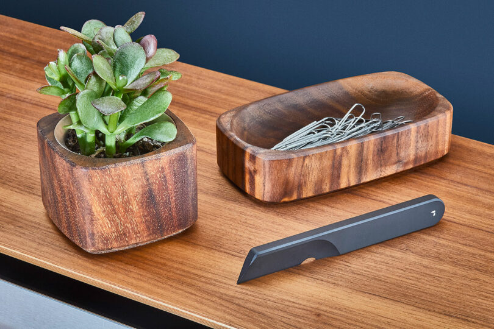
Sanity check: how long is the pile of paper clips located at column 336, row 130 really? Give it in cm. 11.3cm.
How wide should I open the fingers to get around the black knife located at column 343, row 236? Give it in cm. 2.1cm.
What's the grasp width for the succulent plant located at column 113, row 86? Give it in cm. 9.8cm.
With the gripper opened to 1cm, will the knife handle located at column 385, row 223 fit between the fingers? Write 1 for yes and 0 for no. 0
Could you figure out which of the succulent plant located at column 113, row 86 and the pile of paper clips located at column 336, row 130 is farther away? The pile of paper clips.
